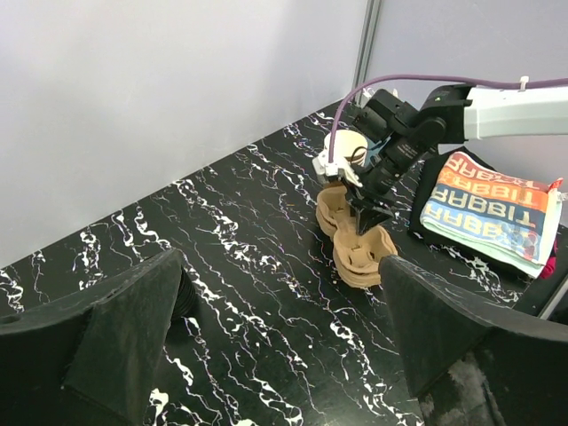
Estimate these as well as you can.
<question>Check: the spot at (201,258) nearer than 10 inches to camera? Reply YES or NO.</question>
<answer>NO</answer>
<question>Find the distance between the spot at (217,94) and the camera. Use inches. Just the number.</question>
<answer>30.5</answer>
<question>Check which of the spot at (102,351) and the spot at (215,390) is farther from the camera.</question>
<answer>spot at (215,390)</answer>
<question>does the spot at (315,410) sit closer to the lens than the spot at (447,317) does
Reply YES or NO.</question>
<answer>NO</answer>
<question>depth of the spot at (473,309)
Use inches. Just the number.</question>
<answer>3.4</answer>
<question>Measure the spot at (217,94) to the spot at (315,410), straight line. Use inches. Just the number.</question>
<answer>25.7</answer>
